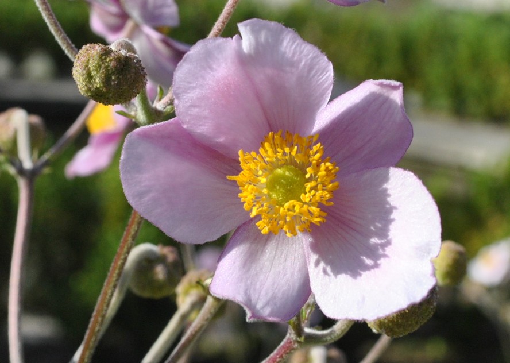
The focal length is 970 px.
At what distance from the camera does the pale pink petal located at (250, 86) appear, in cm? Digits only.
17.9

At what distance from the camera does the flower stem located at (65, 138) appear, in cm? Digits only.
23.4

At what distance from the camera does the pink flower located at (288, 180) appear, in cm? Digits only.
19.1

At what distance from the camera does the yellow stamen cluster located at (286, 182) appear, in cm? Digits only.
19.1

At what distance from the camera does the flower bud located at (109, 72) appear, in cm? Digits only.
16.2

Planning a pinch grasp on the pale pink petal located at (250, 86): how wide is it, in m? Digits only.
0.029

